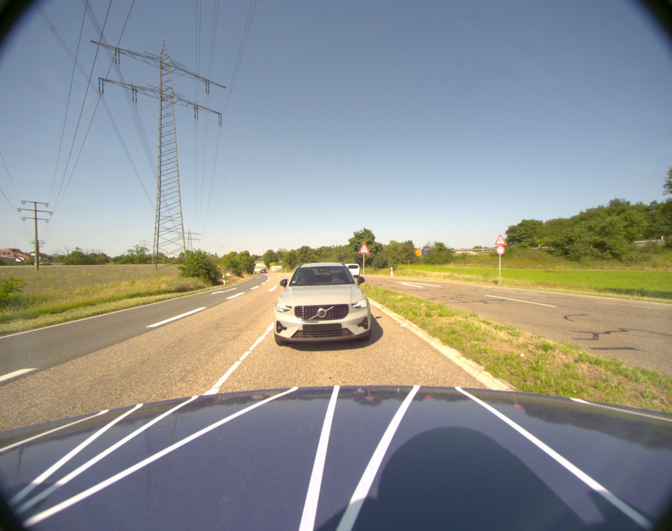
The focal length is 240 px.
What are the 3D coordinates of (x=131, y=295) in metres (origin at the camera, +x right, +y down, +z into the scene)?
(-11.79, 1.55, 13.52)

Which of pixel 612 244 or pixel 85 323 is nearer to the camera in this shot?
pixel 85 323

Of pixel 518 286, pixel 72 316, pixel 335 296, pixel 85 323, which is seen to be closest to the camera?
pixel 335 296

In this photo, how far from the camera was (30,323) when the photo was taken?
832 centimetres

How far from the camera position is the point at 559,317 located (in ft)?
21.8

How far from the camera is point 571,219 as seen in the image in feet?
235

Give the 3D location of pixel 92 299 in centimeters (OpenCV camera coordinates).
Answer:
(-1199, 151, 1157)

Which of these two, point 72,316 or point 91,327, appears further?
point 72,316

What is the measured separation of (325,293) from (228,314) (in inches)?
223

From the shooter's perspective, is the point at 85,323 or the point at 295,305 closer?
the point at 295,305

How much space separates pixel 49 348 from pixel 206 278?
74.1ft

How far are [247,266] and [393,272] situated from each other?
53943 millimetres

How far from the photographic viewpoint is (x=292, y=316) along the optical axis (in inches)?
155

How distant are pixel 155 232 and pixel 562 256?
82647 millimetres

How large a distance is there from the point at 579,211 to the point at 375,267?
244 feet

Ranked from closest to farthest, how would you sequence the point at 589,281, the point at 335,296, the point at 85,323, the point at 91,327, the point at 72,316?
the point at 335,296 < the point at 91,327 < the point at 85,323 < the point at 72,316 < the point at 589,281

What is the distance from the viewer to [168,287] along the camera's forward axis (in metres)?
17.6

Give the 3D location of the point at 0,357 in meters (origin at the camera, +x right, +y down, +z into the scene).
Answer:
(-7.08, 1.87, 4.96)

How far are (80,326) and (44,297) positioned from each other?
7.09 metres

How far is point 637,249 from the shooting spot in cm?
3870

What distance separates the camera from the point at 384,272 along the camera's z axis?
37552 millimetres

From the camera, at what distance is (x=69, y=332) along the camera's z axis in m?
6.85

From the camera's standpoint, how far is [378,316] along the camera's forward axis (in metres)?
7.48
